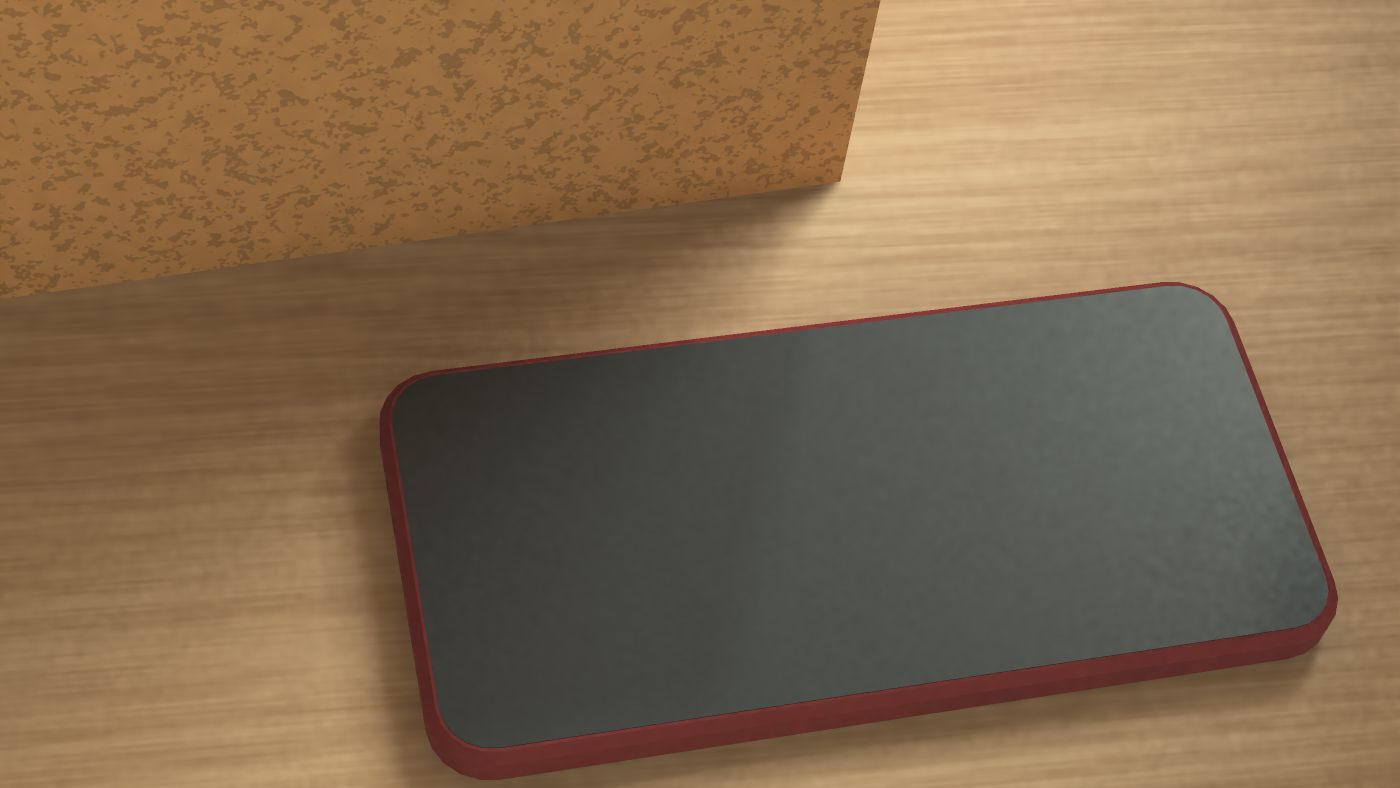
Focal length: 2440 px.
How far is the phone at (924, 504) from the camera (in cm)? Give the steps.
True size ≈ 14.1 cm
Endpoints: (402, 585), (1283, 450)
Size in pixels = √((1283 − 402)² + (585 − 450)²) = 891 px
Depth = focal length × true size / size in pixels = 2440 × 14.1 / 891 = 38.6 cm
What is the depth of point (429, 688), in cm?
35.3
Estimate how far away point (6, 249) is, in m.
0.382
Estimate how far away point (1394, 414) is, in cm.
40.5
